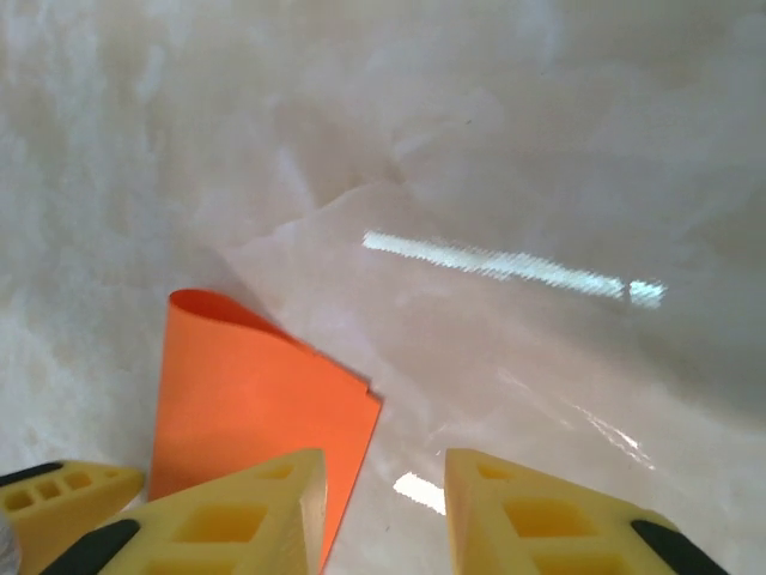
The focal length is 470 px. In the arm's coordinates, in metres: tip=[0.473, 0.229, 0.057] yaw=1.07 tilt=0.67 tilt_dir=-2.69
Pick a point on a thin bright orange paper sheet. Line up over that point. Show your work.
Thin bright orange paper sheet: pixel (248, 395)
Where the gripper would land: (472, 407)
Error right in the image ≈ -0.090 m
Error up in the image ≈ -0.011 m, after correcting for the viewing angle (in raw pixels, the point is above the landing spot)
Image right, in the arm's axes = (cos(yaw), sin(yaw)) = (cos(1.07), sin(1.07)) = (0.480, 0.877)
Image up, in the arm's axes = (-sin(yaw), cos(yaw)) = (-0.877, 0.480)
Move = error right × image right + error up × image up = -0.090 × (0.480, 0.877) + (-0.011) × (-0.877, 0.480) = (-0.034, -0.084) m
New position = tip + move = (0.473, 0.229) + (-0.034, -0.084) = (0.439, 0.145) m
Distance to move = √((-0.034)² + (-0.084)²) = 0.091 m
Lined up before the move (within 0.02 m)? 0.091 ≥ 0.02, so no
